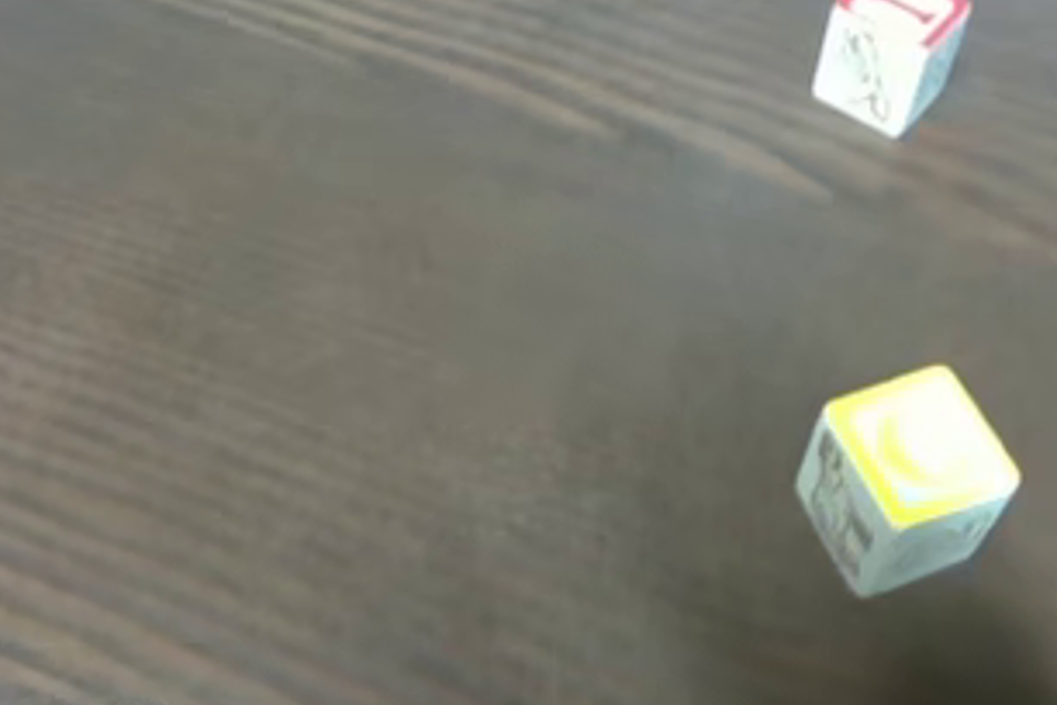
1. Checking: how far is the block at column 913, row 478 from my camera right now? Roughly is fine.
21cm
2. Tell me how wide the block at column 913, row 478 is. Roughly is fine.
4cm
